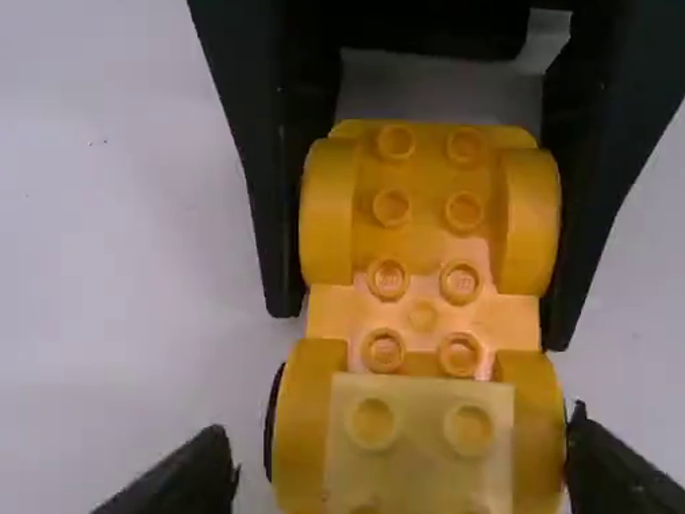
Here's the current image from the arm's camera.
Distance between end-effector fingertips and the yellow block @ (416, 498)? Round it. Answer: 0.01m
